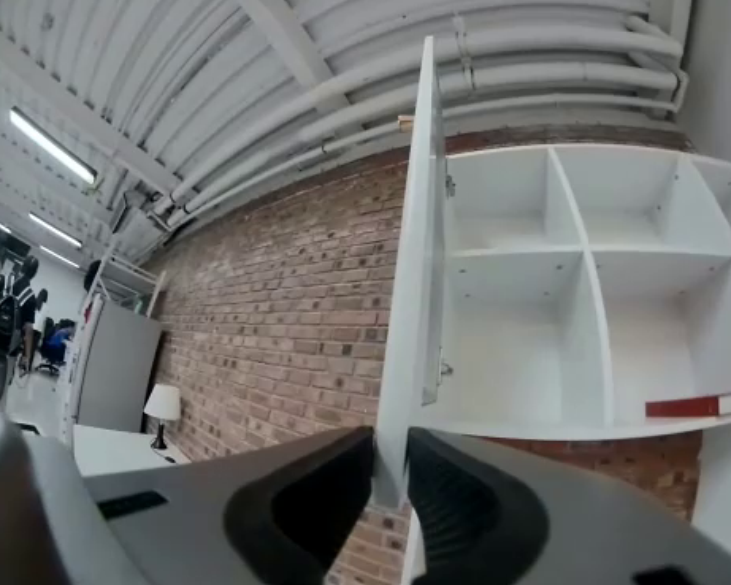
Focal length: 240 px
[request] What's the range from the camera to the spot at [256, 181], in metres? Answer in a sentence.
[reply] The range from the camera to the spot at [256, 181] is 1.55 m.
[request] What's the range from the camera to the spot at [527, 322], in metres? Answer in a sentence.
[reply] The range from the camera to the spot at [527, 322] is 0.52 m.
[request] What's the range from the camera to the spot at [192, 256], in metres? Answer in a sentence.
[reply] The range from the camera to the spot at [192, 256] is 1.99 m.
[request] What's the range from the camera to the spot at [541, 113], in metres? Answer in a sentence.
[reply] The range from the camera to the spot at [541, 113] is 0.85 m.
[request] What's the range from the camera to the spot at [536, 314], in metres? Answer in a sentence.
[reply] The range from the camera to the spot at [536, 314] is 0.52 m.
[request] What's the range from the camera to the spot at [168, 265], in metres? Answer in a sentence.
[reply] The range from the camera to the spot at [168, 265] is 2.31 m.
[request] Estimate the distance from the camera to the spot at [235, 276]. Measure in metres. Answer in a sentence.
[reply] The spot at [235, 276] lies at roughly 1.41 m from the camera.
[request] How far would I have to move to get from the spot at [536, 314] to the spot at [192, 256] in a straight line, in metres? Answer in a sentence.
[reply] A string stretched from the spot at [536, 314] to the spot at [192, 256] would measure 2.54 m.
